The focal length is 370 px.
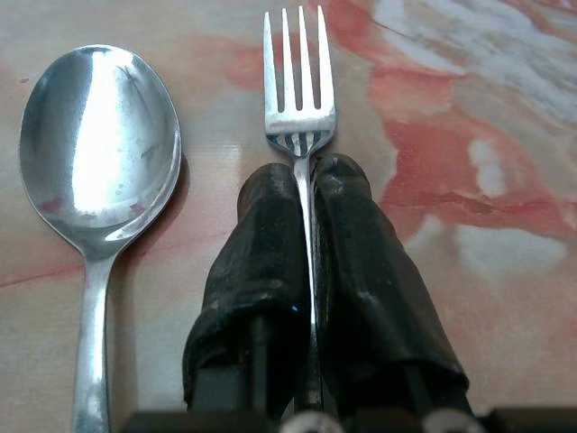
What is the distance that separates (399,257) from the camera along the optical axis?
0.073 meters

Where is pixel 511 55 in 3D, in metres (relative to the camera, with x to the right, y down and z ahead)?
(0.092, -0.065, 0.151)

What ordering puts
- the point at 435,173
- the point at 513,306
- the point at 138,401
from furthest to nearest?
the point at 435,173 → the point at 513,306 → the point at 138,401

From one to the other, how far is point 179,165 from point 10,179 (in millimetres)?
45

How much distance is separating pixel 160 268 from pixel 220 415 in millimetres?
49

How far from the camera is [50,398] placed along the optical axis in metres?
0.075

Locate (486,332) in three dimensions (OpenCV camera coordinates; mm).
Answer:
(50, 30, 93)

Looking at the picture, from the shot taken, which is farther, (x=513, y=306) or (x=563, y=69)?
(x=563, y=69)

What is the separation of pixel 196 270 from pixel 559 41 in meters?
0.181

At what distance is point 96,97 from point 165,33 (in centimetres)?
4.8

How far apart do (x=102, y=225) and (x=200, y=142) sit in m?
0.038

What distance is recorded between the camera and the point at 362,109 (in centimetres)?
12.9

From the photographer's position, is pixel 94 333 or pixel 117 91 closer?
pixel 94 333

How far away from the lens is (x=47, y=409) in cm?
7.4

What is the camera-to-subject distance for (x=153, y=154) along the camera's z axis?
10.3 cm

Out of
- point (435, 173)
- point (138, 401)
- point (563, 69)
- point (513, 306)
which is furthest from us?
point (563, 69)

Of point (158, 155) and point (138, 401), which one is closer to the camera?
point (138, 401)

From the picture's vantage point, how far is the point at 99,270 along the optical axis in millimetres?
87

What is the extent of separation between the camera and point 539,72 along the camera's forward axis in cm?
14.6

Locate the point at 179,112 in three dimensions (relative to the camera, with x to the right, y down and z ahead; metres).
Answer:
(-0.036, -0.033, 0.118)

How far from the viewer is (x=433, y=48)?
0.488 ft

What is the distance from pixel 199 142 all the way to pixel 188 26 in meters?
0.061

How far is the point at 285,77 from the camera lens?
12.6cm
